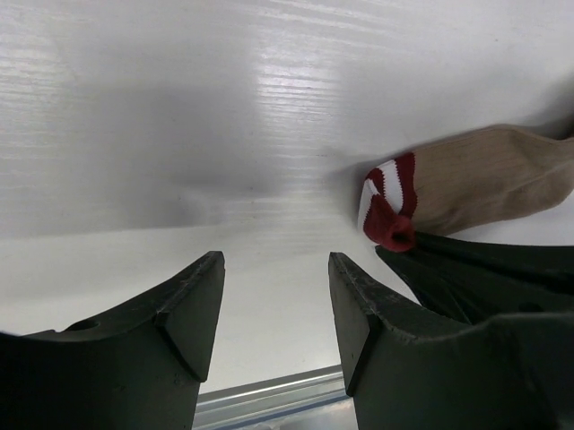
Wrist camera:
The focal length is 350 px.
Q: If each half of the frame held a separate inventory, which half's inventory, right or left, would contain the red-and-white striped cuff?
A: Right
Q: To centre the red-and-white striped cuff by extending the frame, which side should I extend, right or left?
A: Right
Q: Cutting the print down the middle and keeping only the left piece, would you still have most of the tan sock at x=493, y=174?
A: No
